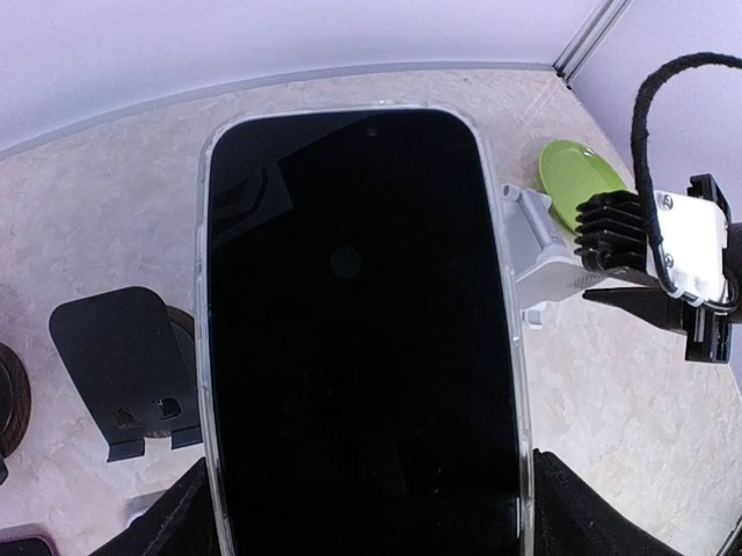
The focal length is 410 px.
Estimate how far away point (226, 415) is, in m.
0.08
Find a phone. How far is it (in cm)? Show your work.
Position in the image: (361, 326)
Opposite edges: (209, 339), (508, 331)
Size in pixels = sqrt((508 - 209)^2 + (339 - 331)^2) = 299 px
Real size ≈ 6.6 cm
Depth = focal length * real size / size in pixels = 410 * 6.6 / 299 = 9.1 cm
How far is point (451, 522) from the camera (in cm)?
8.0
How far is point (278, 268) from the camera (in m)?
0.09
